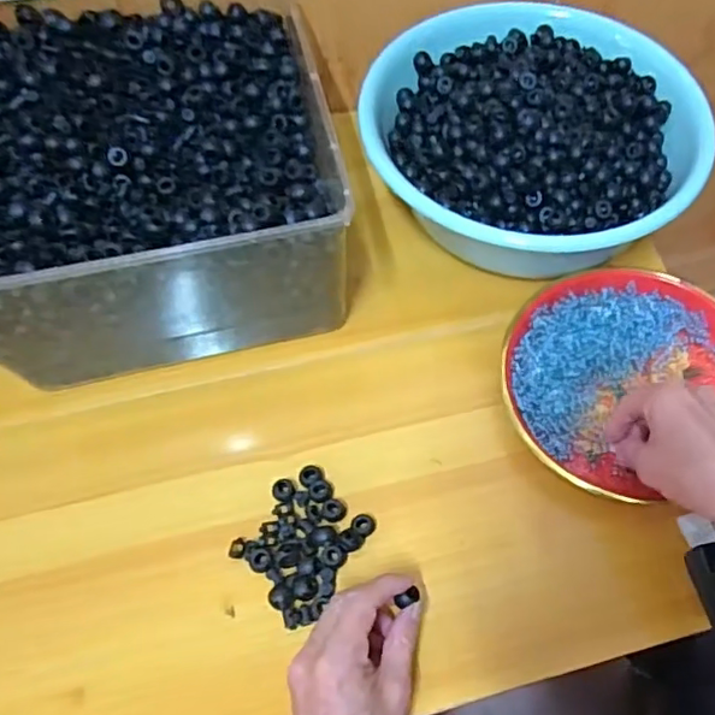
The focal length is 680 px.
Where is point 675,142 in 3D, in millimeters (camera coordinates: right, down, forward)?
(289, -190, 595)

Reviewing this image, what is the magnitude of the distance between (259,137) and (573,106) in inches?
10.48

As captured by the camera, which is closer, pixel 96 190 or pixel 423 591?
pixel 423 591

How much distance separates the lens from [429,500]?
512mm

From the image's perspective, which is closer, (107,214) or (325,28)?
(107,214)

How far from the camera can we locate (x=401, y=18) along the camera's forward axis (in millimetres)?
686

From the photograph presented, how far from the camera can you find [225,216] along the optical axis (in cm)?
55.7

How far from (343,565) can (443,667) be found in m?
0.10

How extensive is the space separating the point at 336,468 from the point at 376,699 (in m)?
0.20

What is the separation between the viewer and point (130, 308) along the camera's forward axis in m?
0.52

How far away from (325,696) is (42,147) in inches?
17.62

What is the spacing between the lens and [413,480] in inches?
20.69

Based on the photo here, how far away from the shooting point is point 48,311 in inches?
20.07

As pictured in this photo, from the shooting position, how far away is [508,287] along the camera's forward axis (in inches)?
24.16

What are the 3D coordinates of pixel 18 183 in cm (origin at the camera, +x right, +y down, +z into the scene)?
(-23.2, -11.6, 57.0)

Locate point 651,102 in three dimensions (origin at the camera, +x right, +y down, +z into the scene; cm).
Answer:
(26.4, -22.1, 59.4)

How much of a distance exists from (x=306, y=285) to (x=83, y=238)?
0.503 feet

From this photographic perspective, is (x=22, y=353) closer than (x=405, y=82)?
Yes

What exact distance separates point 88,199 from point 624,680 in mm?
798

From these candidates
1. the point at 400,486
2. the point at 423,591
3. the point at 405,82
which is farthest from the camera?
the point at 405,82

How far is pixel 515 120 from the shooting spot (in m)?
0.57

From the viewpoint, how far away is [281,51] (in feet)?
2.05

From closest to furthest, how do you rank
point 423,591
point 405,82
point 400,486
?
1. point 423,591
2. point 400,486
3. point 405,82
